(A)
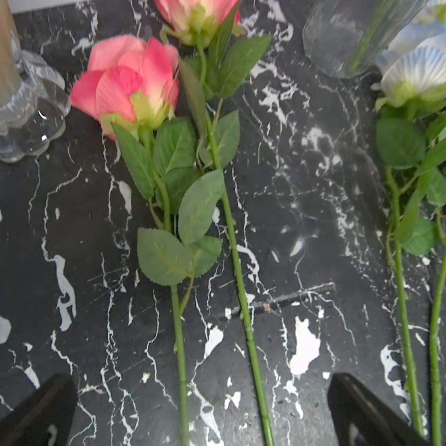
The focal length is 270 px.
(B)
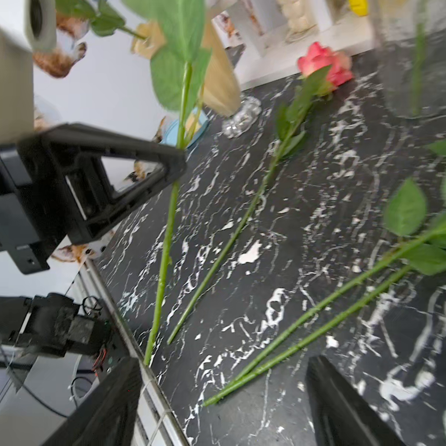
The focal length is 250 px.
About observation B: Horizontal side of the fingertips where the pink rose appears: right
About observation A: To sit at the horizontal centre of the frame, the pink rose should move right.
